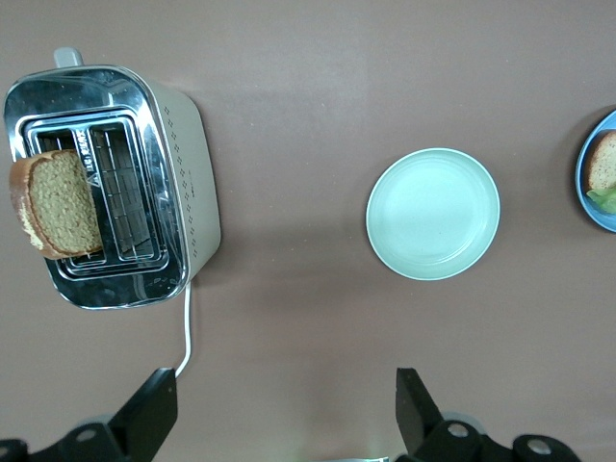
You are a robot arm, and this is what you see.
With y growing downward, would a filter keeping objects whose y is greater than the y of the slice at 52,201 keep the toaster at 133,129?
no
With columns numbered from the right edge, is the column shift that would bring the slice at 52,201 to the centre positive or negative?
negative
